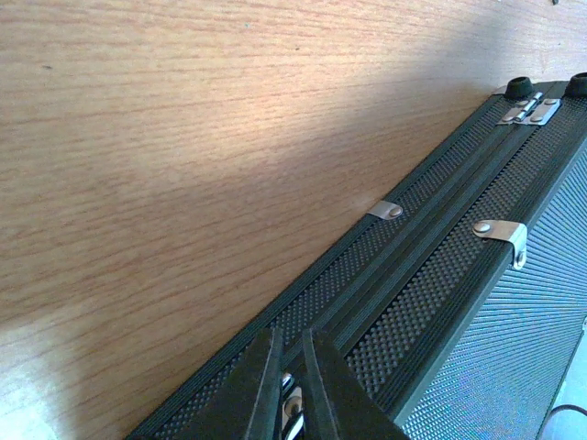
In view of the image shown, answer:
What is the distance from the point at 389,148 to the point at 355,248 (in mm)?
54

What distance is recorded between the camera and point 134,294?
10.2 cm

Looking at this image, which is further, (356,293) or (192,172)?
(356,293)

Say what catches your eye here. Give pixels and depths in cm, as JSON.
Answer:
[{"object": "small silver hinges", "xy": [386, 210], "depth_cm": 16.2}]

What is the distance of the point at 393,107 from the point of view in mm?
165

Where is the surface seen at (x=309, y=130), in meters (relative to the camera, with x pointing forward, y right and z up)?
(0.133, 0.007, 0.034)

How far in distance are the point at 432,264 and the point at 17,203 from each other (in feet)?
0.403

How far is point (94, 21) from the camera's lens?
0.272ft

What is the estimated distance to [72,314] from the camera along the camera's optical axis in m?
0.092

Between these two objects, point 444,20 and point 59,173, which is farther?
point 444,20

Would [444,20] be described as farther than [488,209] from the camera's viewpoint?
Yes

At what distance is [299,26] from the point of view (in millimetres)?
121

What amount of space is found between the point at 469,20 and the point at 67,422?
9.77 inches

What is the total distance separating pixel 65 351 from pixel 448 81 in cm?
20.6

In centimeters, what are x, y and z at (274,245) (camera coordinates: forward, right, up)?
(13.3, -0.6, -0.9)

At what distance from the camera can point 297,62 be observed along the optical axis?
124mm

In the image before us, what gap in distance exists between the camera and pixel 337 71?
137 millimetres

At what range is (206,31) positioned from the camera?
0.101 meters
